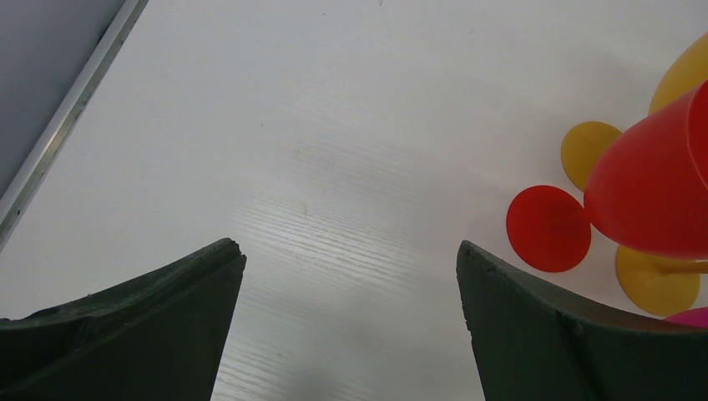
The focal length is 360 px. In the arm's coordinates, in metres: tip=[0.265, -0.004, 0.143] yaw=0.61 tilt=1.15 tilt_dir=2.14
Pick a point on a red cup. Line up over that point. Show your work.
Red cup: at (647, 181)
Where the gripper would land: (338, 270)
Gap right in the image ~ 0.135 m
Gap up in the image ~ 0.030 m
Image right, in the arm's axes = (cos(yaw), sin(yaw)) = (cos(0.61), sin(0.61)) = (0.820, 0.573)
Image up, in the arm's axes = (-sin(yaw), cos(yaw)) = (-0.573, 0.820)
Move = gap right * image right + gap up * image up = 0.135 * (0.820, 0.573) + 0.030 * (-0.573, 0.820) = (0.094, 0.102) m
Target = tip + move = (0.265, -0.004) + (0.094, 0.102) = (0.359, 0.098) m
Length of the move = sqrt(0.094**2 + 0.102**2) = 0.139 m
Lined up to begin with (within 0.02 m)? 0.139 >= 0.02, so no
